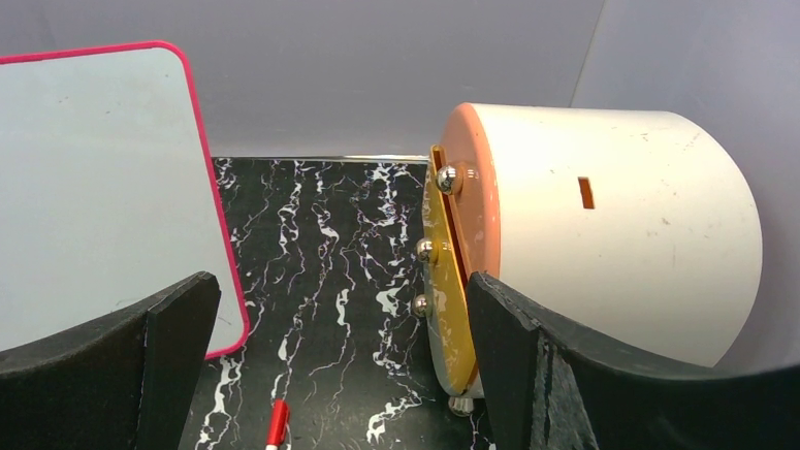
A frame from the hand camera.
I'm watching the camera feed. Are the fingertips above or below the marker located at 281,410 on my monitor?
Above

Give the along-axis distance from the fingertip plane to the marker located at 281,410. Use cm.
Approximately 5.4 cm

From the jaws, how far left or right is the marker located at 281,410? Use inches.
2.6 in to the left

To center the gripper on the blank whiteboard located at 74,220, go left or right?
Left

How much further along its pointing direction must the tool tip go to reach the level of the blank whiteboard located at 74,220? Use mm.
Approximately 159 mm

